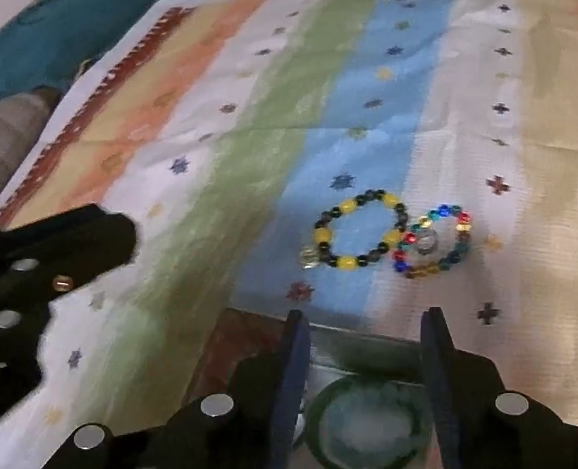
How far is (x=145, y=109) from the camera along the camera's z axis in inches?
23.15

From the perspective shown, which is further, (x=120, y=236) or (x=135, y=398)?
(x=135, y=398)

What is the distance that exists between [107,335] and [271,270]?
16.0 cm

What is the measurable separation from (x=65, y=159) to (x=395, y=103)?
0.474m

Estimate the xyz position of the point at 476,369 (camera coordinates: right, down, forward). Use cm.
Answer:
(4.3, 3.3, 9.3)

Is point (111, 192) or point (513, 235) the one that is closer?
point (513, 235)

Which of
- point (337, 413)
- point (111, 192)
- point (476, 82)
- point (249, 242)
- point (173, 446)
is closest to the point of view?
point (173, 446)

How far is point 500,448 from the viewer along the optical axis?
2.77 inches

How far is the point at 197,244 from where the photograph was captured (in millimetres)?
392

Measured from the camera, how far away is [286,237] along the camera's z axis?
37.0cm

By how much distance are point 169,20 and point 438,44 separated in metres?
0.577

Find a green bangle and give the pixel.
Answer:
(368,434)

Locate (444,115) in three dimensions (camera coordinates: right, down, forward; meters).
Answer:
(0.150, -0.118, 0.396)

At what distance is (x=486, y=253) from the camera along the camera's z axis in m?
0.294

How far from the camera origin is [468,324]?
0.269 meters

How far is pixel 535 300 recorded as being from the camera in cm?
25.9

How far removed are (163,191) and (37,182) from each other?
280 mm

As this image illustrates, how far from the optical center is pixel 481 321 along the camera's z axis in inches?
10.49
